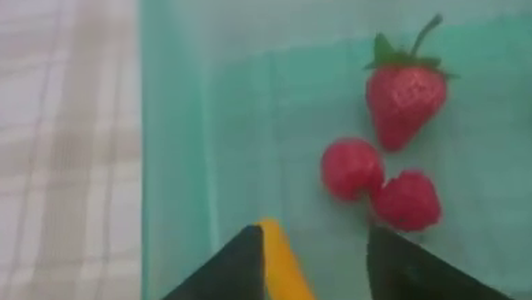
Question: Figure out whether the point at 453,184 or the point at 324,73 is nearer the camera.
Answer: It looks like the point at 453,184 is nearer.

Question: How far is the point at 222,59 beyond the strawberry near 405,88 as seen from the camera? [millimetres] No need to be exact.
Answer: Just about 53 mm.

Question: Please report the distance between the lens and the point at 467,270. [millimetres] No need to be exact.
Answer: 171 mm.

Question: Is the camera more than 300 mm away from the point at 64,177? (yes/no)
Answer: No

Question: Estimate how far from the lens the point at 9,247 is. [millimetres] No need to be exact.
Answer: The depth is 189 mm.

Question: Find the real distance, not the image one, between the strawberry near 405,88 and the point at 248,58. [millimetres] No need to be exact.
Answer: Roughly 86 mm.

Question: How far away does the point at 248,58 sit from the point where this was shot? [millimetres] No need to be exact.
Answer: It's roughly 231 mm from the lens.

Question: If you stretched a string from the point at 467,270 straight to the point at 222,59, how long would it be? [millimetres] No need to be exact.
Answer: ~151 mm

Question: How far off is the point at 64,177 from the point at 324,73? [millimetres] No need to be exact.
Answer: My estimate is 133 mm.

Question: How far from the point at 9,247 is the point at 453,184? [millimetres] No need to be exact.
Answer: Roughly 194 mm.

